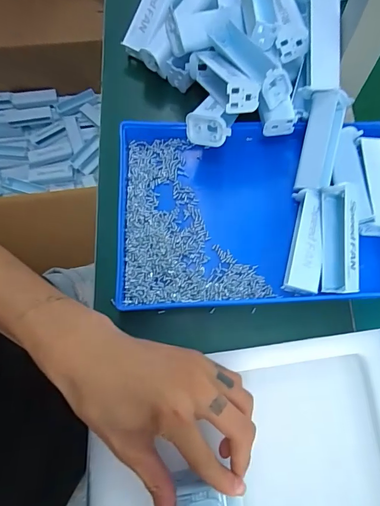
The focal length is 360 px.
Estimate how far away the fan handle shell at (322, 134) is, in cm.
36.6
